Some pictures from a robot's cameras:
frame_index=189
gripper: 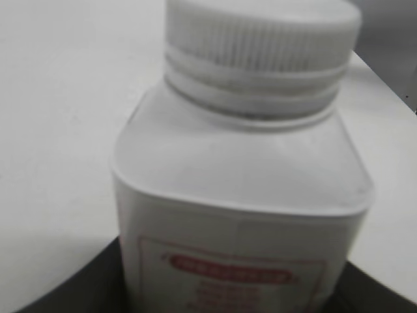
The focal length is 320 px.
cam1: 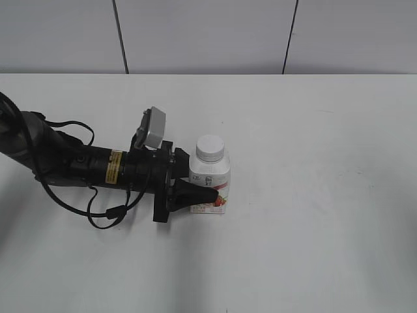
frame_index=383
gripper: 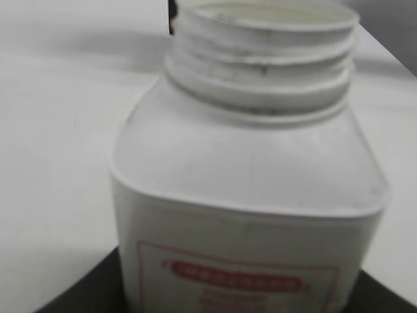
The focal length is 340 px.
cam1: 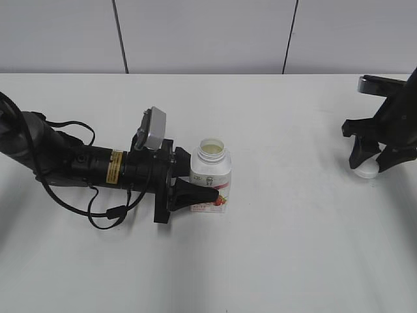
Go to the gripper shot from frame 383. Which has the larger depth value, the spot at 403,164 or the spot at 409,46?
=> The spot at 409,46, it's more distant.
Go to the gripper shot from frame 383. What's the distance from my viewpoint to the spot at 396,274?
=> The depth is 0.149 m.
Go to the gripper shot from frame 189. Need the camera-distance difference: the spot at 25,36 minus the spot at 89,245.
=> Roughly 0.195 m farther from the camera.
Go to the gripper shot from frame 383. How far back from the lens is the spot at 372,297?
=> I'd estimate 0.075 m.
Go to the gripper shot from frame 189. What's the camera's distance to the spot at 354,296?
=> 0.070 m from the camera.
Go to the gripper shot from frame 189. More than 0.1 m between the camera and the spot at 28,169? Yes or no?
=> Yes
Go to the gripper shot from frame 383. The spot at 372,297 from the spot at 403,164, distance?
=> Approximately 0.175 m.
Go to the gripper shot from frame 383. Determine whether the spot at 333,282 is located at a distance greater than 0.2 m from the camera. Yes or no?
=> No
